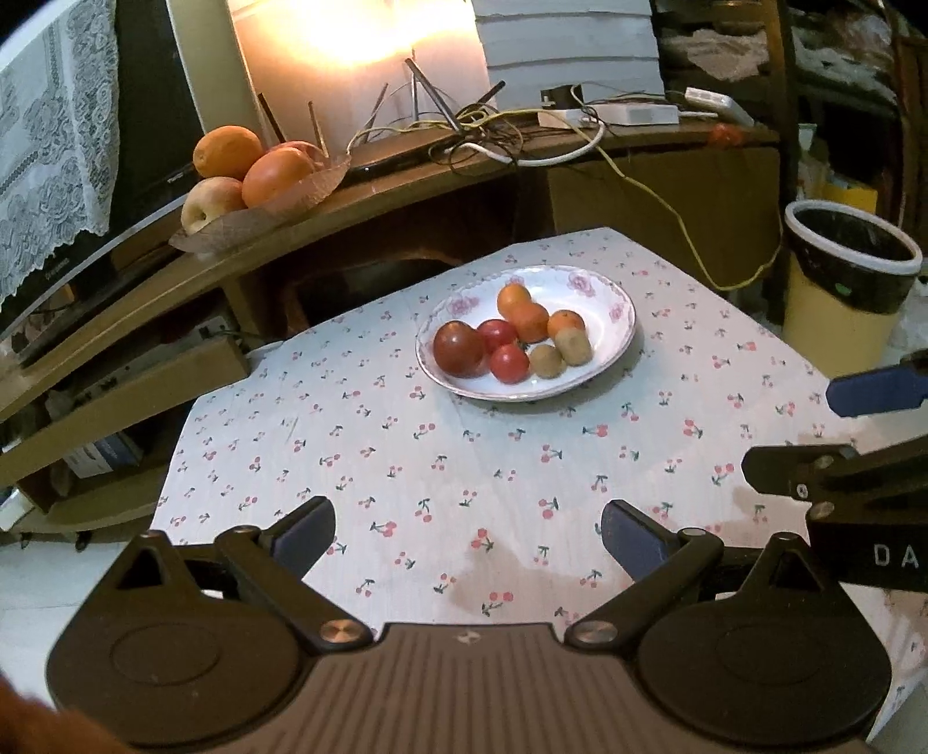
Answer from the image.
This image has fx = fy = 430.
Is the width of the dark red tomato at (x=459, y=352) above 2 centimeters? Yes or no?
Yes

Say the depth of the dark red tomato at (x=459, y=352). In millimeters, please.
326 millimeters

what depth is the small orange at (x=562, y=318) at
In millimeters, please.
336 millimeters

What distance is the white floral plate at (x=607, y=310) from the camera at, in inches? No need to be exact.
14 inches

